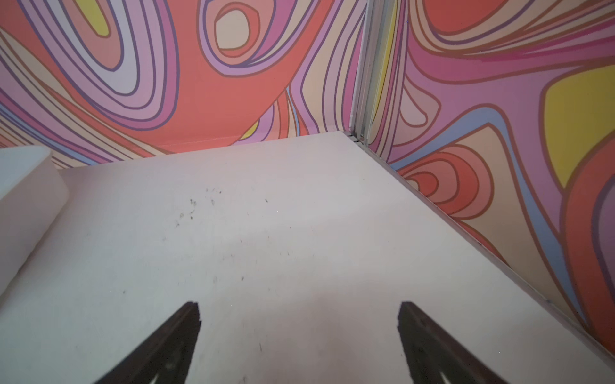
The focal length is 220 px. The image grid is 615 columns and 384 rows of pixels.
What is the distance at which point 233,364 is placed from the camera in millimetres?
157

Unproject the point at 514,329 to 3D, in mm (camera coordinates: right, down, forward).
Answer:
(177, 104, 173)

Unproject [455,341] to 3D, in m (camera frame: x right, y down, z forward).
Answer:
(0.051, 0.045, 0.069)

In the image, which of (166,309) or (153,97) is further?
(153,97)

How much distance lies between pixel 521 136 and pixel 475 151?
51mm

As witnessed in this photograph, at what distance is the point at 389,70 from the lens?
41.3 cm

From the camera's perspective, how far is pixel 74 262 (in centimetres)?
22.2

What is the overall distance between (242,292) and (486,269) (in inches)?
9.44

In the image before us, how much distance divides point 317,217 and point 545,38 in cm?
27.9

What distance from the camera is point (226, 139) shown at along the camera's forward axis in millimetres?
457

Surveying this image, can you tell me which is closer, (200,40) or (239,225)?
(239,225)

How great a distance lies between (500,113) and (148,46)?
50.6 centimetres

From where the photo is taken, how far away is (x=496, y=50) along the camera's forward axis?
0.244 m

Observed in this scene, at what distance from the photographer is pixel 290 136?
49.1 centimetres

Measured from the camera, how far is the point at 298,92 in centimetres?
44.8

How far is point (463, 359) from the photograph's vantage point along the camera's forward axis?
0.204 feet

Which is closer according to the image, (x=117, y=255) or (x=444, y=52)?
(x=117, y=255)

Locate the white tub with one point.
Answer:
(23, 200)
